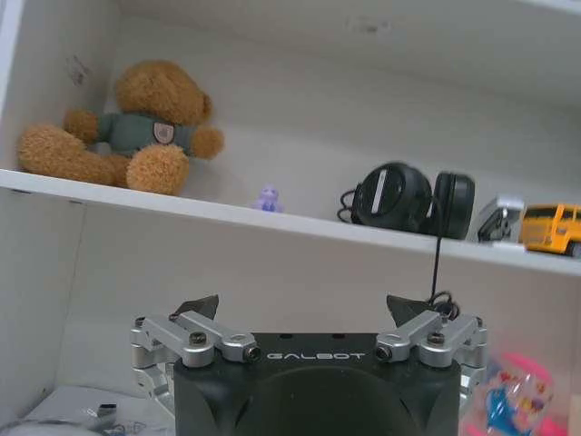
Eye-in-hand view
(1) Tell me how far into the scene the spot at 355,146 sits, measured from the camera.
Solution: 67.3 centimetres
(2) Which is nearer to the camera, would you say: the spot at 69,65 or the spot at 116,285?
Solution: the spot at 69,65
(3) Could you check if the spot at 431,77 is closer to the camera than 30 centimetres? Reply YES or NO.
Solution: NO
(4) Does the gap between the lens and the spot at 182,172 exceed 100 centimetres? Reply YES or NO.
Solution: NO
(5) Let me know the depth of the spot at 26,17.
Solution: 39.1 centimetres
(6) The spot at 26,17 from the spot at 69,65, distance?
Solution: 9.7 centimetres
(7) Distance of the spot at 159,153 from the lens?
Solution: 42.6 centimetres
